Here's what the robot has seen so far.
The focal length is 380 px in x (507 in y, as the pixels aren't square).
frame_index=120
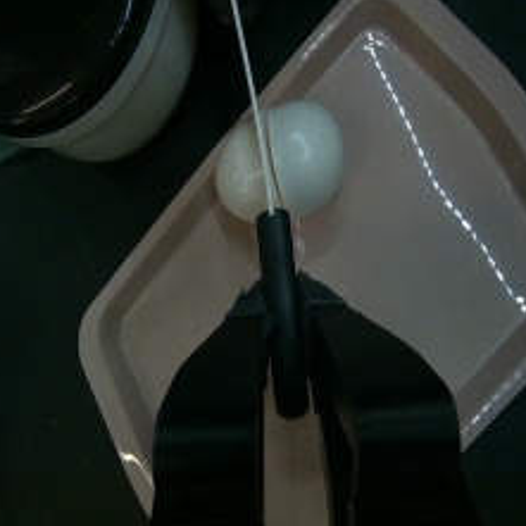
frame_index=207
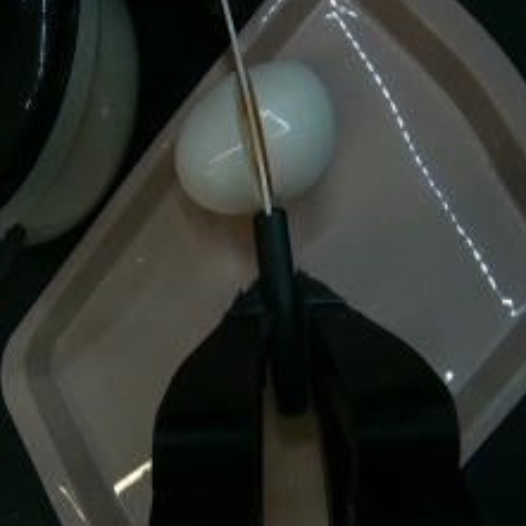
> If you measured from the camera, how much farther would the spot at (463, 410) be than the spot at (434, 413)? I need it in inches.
2.7 in.
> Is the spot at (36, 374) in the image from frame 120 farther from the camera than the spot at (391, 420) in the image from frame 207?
Yes.
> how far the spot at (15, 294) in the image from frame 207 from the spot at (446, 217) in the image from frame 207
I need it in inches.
7.6 in.
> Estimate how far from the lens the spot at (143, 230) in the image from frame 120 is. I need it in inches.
8.1 in.
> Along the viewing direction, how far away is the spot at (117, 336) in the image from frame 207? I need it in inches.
6.5 in.
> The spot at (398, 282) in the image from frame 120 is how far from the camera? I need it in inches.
6.8 in.
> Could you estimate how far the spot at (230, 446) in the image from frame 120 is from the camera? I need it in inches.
2.8 in.
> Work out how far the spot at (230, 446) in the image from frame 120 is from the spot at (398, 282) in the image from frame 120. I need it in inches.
4.9 in.
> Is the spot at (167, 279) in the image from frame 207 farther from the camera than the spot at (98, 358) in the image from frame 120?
No.
